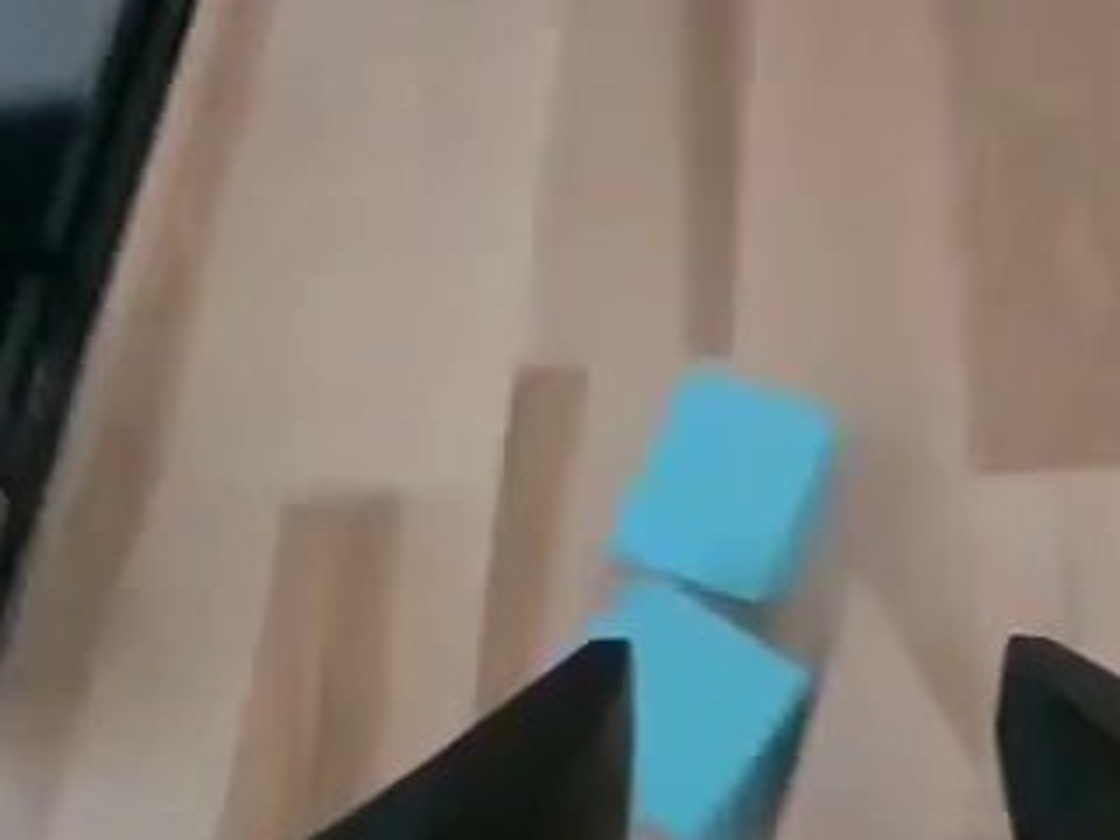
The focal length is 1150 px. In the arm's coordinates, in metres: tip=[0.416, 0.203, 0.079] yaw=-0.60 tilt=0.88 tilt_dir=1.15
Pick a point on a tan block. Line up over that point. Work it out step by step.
Tan block: pixel (848, 778)
Spot straight below the gripper: (881, 834)
Error right in the picture ≈ -0.004 m
Error up in the picture ≈ 0.007 m
Picture right, in the arm's axes = (cos(yaw), sin(yaw)) = (cos(-0.60), sin(-0.60)) = (0.825, -0.565)
Picture up, in the arm's axes = (-sin(yaw), cos(yaw)) = (0.565, 0.825)
Move = error right · picture right + error up · picture up = -0.004 · (0.825, -0.565) + 0.007 · (0.565, 0.825) = (0.001, 0.008) m
Target = tip + move = (0.416, 0.203) + (0.001, 0.008) = (0.417, 0.211) m
Distance to move = √(0.001² + 0.008²) = 0.008 m
Lined up before moving (within 0.02 m)? 0.008 < 0.02, so yes
